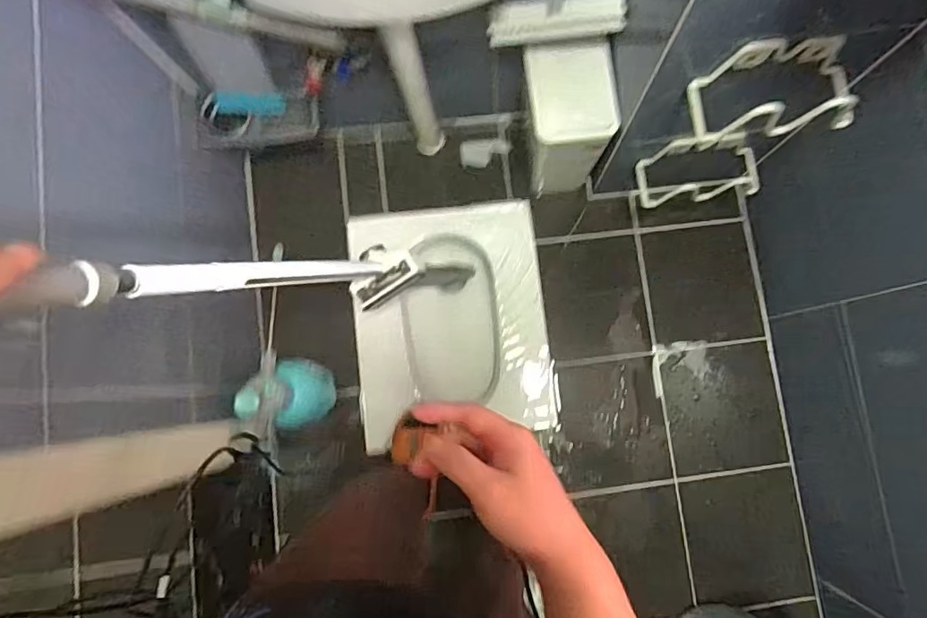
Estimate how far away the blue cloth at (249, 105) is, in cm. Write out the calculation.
Opposite edges: (215, 104), (286, 104)
Physical size ~ 14.0 cm
Size in the image = 286 - 215 = 71 px
Focal length ~ 530 px
Depth = focal length * physical size / size in the image = 530 * 14.0 / 71 = 104.5 cm
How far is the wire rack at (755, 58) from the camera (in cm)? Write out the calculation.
Opposite edges: (686, 98), (848, 78)
Physical size ~ 24.3 cm
Size in the image = sqrt((848 - 686)**2 + (98 - 78)**2) = 163 px
Depth = focal length * physical size / size in the image = 530 * 24.3 / 163 = 79.0 cm
